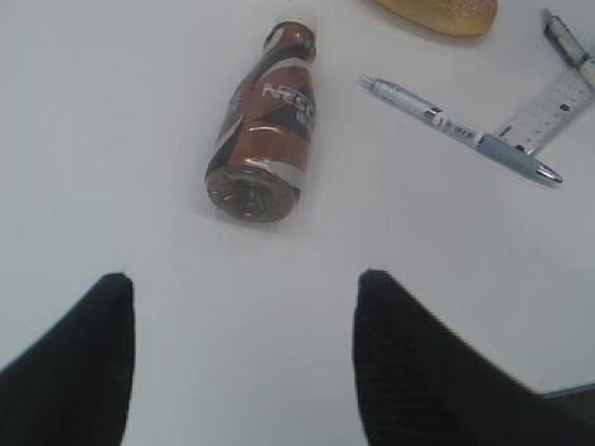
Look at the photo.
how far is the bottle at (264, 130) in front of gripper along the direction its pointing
24.4 cm
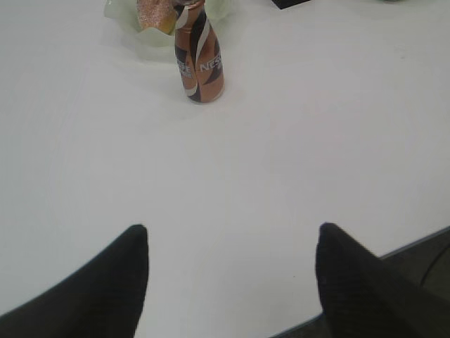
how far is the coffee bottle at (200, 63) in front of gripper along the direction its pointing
34.1 cm
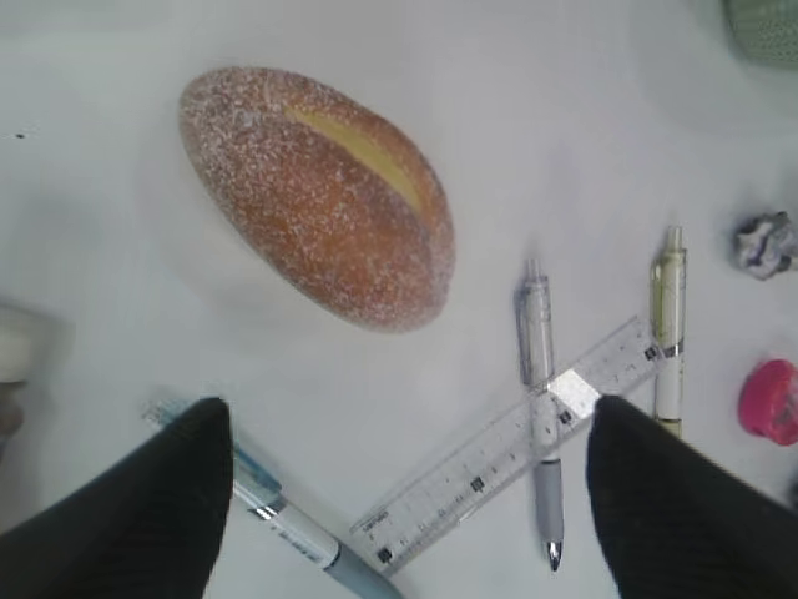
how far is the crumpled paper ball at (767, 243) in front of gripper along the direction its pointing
20.0 cm
